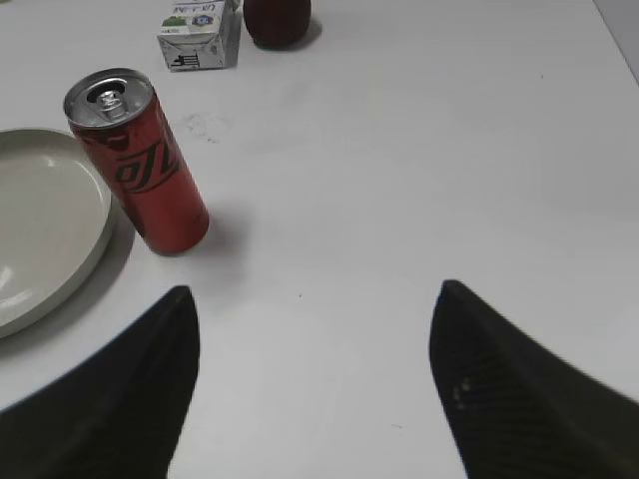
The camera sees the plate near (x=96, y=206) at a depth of 41.4 centimetres.
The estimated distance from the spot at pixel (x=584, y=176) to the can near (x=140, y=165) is 34.4 centimetres.
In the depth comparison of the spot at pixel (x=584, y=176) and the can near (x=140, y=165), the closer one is the can near (x=140, y=165).
